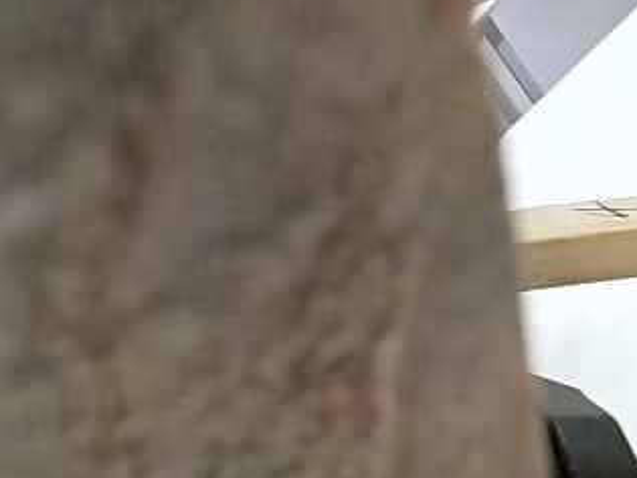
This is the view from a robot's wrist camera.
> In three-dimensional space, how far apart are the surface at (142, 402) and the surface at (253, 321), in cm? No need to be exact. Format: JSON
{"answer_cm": 1}
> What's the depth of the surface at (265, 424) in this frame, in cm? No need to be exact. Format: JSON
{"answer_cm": 5}
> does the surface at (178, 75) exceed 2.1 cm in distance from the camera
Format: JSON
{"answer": true}
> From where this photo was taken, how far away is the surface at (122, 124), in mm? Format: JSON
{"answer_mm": 48}
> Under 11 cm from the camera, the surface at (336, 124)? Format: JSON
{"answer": true}
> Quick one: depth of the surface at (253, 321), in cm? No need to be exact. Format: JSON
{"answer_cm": 5}
